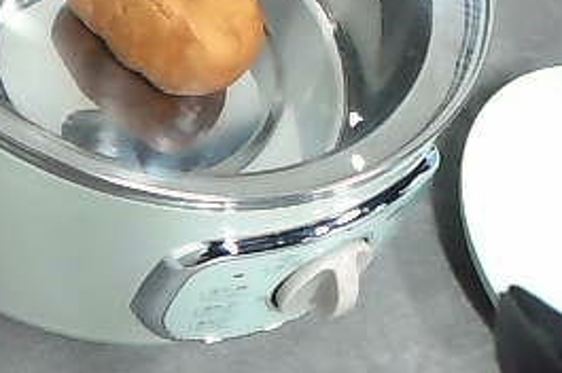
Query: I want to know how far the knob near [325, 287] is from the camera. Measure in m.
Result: 0.34
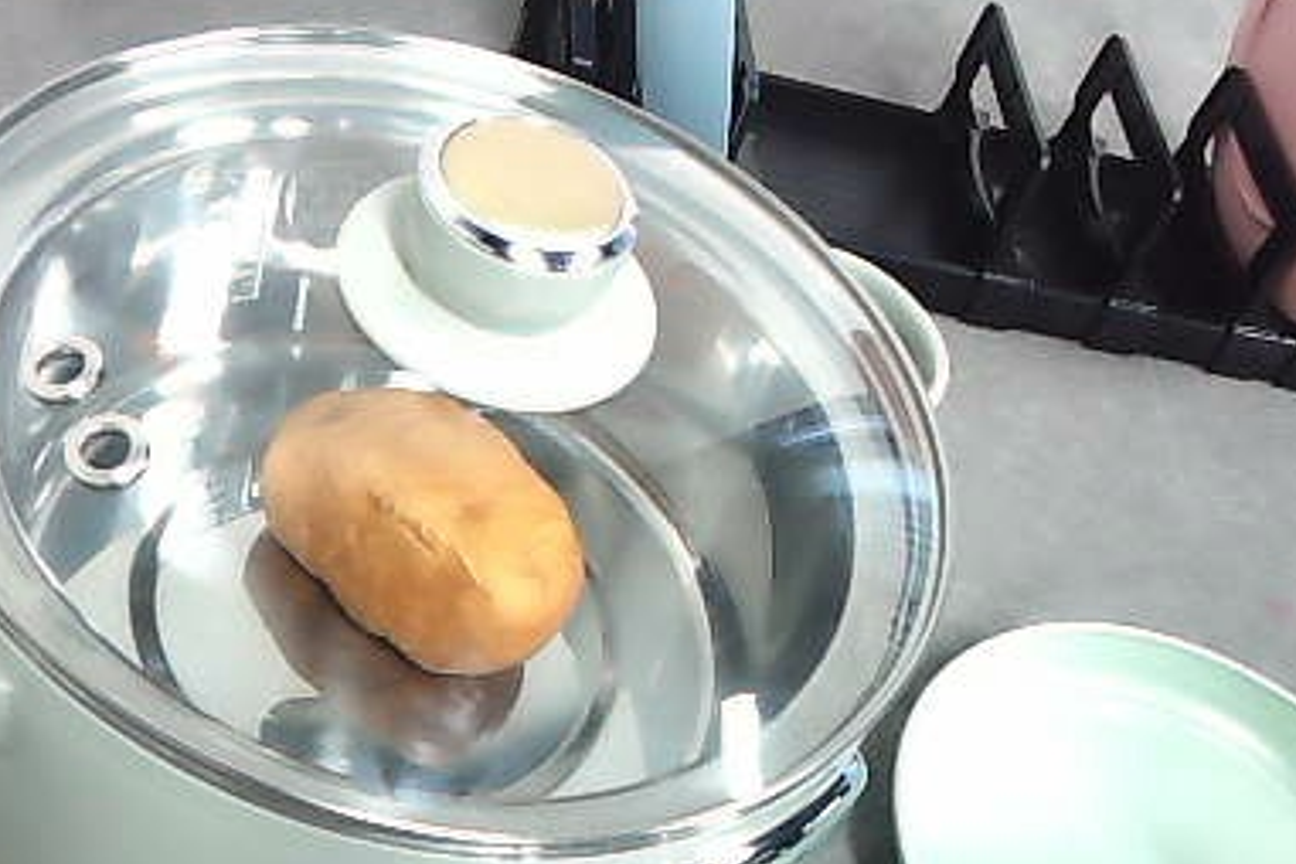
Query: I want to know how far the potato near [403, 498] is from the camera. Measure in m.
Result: 0.38
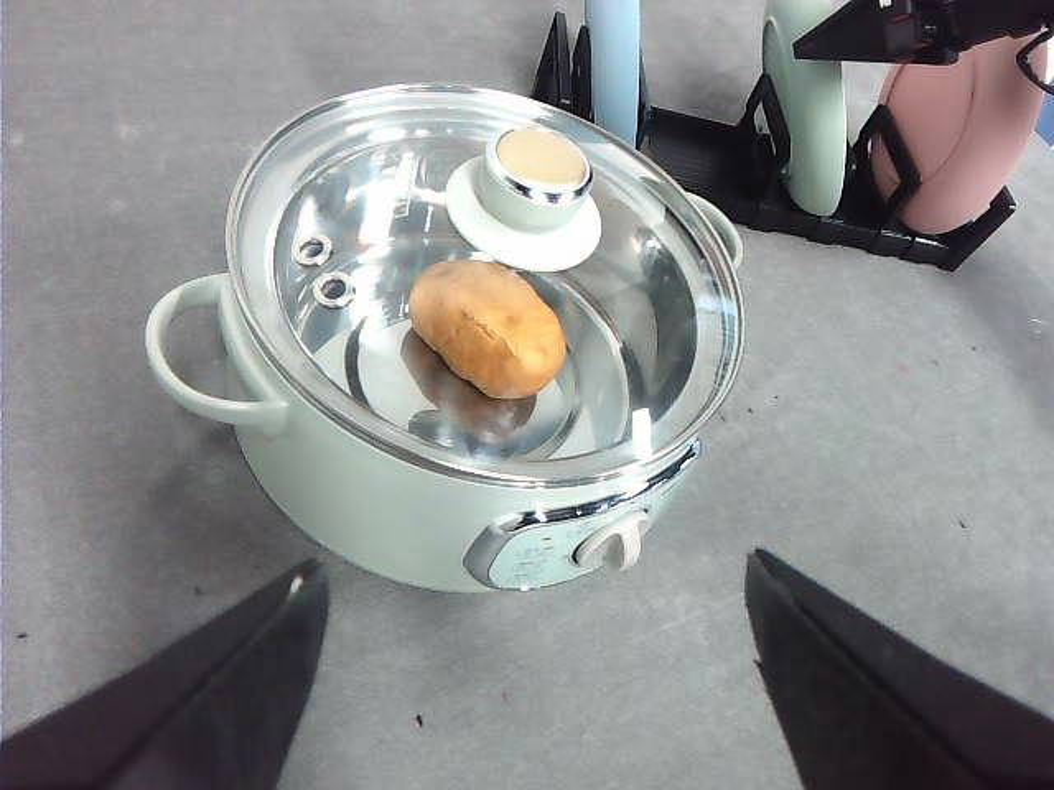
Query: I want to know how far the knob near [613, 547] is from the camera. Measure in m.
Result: 0.34
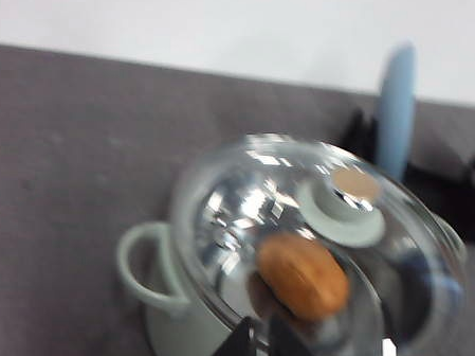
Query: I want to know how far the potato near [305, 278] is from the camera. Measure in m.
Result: 0.40
